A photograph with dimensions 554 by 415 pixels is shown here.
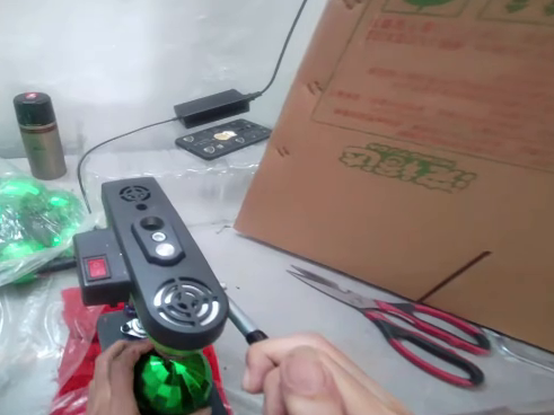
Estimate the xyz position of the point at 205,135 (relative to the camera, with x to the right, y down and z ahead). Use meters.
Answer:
(-0.101, -0.143, 0.530)

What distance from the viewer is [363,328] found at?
1.651 feet

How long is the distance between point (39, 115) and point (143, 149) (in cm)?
18.8

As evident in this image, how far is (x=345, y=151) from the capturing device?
0.415 metres

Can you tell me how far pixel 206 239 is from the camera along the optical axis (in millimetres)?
545

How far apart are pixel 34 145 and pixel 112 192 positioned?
0.367m

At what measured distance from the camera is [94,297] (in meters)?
0.210

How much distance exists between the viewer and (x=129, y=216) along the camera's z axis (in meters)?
0.239

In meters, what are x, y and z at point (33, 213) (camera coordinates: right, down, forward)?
(-0.268, 0.016, 0.346)

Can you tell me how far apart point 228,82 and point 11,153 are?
495 millimetres

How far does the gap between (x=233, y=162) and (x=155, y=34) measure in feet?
1.094

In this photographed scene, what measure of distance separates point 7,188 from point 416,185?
44.5 cm

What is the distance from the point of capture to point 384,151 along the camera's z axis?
408 mm

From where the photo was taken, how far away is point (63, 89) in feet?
1.775

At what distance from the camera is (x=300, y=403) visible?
160 millimetres

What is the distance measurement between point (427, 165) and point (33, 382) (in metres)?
0.467

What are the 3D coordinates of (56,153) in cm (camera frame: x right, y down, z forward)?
(-37.2, -12.0, 53.3)

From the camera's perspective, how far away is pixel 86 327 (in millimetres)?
366
